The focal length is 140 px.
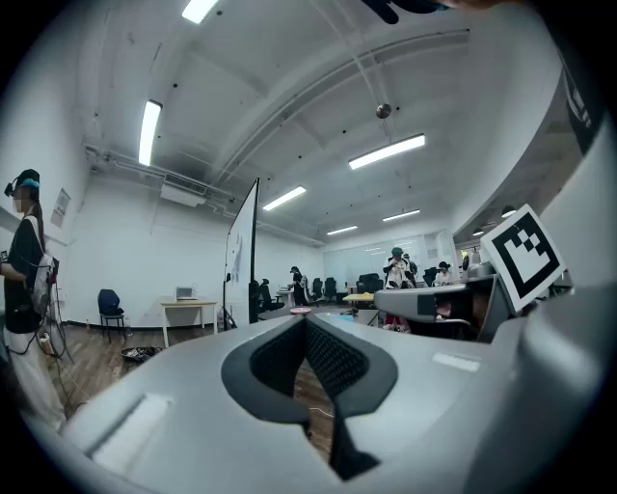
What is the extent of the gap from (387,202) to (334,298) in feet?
14.499

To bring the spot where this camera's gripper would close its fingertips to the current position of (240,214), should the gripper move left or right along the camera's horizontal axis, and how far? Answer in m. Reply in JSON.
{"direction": "left", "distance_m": 0.505}

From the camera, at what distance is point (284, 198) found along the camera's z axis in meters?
2.882

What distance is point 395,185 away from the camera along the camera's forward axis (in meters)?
3.869

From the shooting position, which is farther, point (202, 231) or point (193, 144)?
point (202, 231)

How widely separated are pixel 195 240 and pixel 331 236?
5.252 meters

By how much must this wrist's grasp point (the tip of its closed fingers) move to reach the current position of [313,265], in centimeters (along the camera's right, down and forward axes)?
(30.4, 88.0, 636.0)

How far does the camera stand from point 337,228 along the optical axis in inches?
251.58

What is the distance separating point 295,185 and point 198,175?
8.038 ft

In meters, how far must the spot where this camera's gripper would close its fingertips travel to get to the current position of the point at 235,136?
2.844

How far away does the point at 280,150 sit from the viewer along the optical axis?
2.643 meters

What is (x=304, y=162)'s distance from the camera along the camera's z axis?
3.021 metres

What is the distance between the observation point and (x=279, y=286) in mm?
4680

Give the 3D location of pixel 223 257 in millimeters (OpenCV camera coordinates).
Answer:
(-2167, 314, 3466)

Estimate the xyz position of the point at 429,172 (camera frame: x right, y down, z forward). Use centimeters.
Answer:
(345.9, -205.8, 313.1)

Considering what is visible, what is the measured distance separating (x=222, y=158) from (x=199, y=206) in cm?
154.1

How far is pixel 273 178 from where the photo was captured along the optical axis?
342.1 centimetres

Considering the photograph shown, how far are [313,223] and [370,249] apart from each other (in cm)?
264.9

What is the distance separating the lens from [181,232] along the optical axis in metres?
2.731

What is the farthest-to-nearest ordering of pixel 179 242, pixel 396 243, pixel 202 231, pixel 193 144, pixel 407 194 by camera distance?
pixel 396 243 → pixel 407 194 → pixel 202 231 → pixel 179 242 → pixel 193 144

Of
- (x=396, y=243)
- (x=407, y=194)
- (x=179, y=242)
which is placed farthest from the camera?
(x=396, y=243)

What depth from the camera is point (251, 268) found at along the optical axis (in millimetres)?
625

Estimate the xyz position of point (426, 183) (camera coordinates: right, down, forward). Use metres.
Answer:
(3.790, -1.943, 3.642)

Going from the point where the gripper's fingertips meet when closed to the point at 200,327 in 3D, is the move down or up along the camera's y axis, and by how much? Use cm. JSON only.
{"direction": "down", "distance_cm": 184.1}

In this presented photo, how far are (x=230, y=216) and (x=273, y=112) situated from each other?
2.585 m

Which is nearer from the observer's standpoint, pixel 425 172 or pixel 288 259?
pixel 425 172
